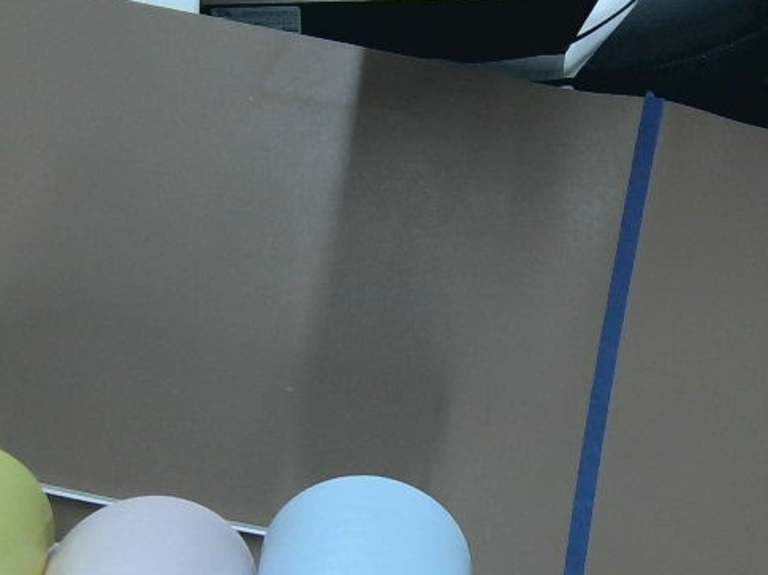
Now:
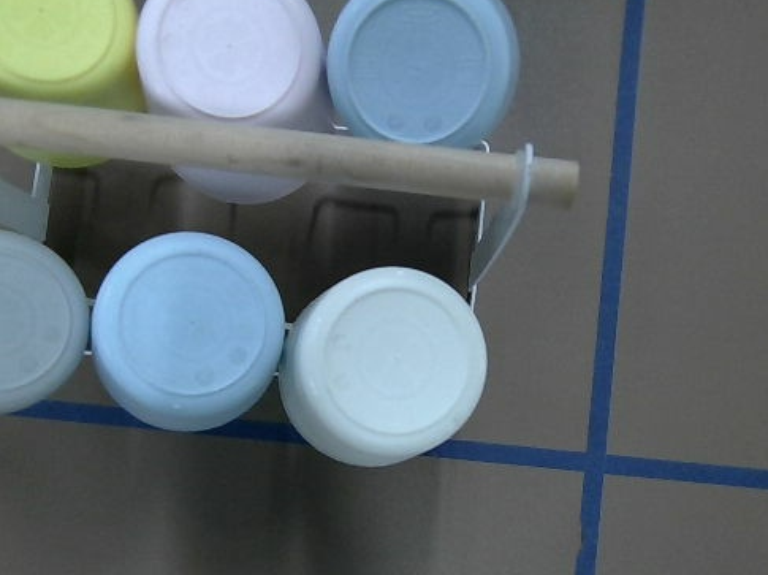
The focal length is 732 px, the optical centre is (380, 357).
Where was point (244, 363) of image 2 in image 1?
out of view
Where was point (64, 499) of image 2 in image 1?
out of view
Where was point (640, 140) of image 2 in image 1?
[591, 561]
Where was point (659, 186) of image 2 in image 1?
out of view
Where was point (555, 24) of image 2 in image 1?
[511, 426]
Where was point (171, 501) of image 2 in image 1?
out of view
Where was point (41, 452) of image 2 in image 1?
out of view
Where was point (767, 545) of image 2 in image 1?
out of view
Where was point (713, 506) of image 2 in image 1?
out of view
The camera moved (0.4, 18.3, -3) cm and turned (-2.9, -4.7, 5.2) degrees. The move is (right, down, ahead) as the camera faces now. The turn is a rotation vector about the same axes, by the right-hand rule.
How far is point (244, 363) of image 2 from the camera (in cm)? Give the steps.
Same point in image 1: out of view, so can't triangulate
Depth ≈ 22.5 cm
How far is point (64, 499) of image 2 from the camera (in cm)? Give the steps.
Same point in image 1: out of view, so can't triangulate
Depth ≈ 37.7 cm
